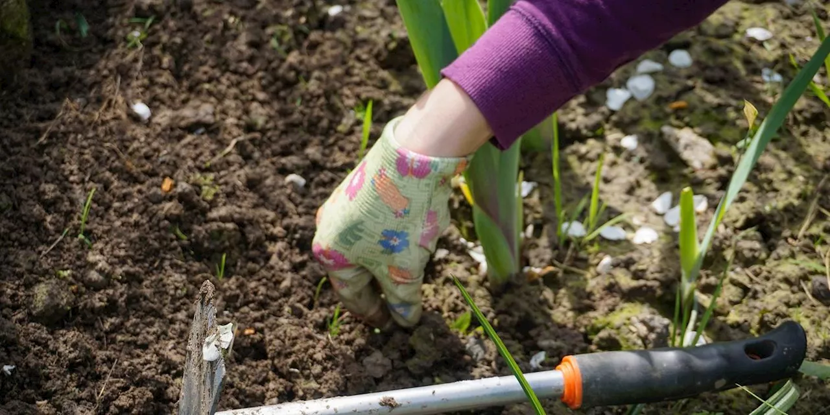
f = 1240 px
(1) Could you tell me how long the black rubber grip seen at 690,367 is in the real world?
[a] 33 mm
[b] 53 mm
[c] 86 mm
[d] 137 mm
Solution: [d]
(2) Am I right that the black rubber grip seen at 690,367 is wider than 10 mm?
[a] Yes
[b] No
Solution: [a]
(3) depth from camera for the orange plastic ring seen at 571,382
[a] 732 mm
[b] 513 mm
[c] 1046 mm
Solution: [a]
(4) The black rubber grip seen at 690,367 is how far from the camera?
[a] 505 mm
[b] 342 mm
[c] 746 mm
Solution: [c]
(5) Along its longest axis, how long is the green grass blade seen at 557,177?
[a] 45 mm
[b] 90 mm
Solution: [b]
